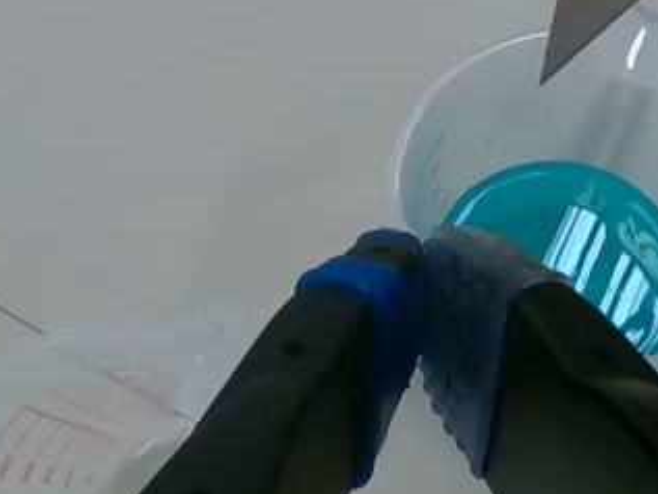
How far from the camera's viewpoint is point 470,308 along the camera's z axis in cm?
11.4

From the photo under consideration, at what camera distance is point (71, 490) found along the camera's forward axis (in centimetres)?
27.1

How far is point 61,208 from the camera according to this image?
31.2 centimetres

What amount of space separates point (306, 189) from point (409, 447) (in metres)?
0.100

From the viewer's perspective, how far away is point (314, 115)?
1.021ft

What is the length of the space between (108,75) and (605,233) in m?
0.203

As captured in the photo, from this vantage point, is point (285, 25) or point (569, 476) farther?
point (285, 25)

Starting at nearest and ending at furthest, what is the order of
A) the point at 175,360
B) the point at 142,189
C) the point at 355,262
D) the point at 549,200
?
the point at 355,262, the point at 549,200, the point at 175,360, the point at 142,189

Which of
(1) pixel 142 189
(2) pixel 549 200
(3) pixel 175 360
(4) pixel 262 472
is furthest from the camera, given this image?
(1) pixel 142 189

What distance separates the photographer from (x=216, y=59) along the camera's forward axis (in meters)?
0.327

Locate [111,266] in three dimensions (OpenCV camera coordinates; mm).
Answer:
(-79, 7, 300)

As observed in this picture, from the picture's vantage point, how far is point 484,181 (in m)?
0.263

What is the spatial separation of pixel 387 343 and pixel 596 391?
1.39 inches

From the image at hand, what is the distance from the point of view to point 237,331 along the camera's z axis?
0.284 meters

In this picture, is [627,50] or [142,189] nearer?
[627,50]

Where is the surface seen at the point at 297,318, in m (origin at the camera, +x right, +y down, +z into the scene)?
(-0.004, 0.009, 0.101)

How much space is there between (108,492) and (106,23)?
190 millimetres

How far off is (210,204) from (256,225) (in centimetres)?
2.0

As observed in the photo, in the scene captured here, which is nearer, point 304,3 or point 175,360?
point 175,360

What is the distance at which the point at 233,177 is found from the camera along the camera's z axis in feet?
1.005

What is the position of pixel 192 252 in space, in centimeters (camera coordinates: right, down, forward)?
(-5.0, 0.2, 29.8)

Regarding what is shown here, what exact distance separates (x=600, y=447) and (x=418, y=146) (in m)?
0.150

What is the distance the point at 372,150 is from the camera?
0.302m
